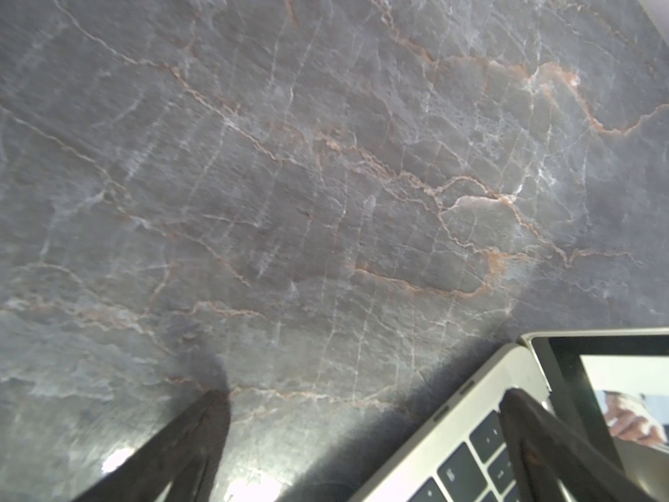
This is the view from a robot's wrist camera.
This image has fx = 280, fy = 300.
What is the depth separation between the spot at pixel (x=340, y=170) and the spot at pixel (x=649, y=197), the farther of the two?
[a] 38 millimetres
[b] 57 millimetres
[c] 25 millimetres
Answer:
a
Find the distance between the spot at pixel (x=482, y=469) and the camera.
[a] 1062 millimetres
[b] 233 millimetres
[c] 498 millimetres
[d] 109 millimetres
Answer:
d
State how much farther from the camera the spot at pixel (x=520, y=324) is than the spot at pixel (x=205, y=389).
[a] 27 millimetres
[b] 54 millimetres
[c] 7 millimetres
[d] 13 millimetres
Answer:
a
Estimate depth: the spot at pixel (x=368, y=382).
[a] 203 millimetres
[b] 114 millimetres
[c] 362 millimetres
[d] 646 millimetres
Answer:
b
